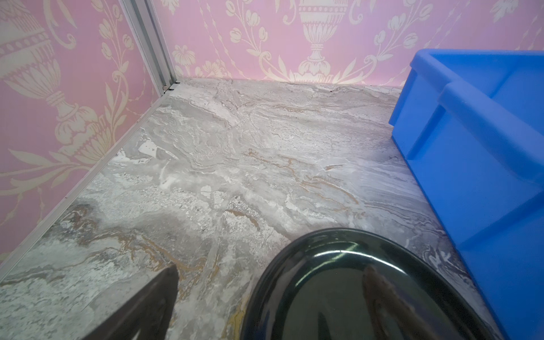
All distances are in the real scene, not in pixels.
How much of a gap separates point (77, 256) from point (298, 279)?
0.606ft

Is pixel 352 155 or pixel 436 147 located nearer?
pixel 436 147

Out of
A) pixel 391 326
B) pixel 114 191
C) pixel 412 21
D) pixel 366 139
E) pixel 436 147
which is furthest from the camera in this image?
pixel 412 21

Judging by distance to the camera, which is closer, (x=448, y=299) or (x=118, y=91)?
(x=448, y=299)

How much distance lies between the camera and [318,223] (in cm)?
18.1

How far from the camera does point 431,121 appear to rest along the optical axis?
175 millimetres

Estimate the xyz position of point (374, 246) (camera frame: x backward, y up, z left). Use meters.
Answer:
(-0.149, -0.058, -0.081)

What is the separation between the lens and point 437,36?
0.336 metres

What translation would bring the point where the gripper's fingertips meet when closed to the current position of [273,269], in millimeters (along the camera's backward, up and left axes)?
(-45, -19, -4)

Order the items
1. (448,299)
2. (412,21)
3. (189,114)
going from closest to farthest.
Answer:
(448,299)
(189,114)
(412,21)

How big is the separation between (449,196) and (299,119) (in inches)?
7.55

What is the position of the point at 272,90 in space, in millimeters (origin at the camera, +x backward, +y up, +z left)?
(-353, 131, -5)

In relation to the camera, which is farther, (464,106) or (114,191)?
(114,191)

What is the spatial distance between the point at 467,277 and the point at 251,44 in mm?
428

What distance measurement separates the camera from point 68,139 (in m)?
0.257

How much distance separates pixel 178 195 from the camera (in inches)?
7.92

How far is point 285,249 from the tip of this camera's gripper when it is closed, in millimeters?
56

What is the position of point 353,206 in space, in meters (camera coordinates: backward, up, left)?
(-0.192, -0.037, -0.084)

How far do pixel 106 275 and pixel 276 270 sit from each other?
5.31 inches

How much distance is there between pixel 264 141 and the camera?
258mm

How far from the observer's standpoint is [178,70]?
0.428 meters

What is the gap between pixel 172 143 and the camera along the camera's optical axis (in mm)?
256

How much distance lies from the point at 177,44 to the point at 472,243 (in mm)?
511

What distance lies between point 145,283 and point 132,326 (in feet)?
0.330

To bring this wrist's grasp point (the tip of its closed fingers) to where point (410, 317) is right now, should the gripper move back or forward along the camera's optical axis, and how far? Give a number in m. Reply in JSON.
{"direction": "back", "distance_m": 0.031}

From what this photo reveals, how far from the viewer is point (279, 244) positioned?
6.61 inches

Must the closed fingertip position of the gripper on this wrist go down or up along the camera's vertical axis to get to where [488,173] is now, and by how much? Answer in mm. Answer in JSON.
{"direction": "up", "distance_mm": 47}
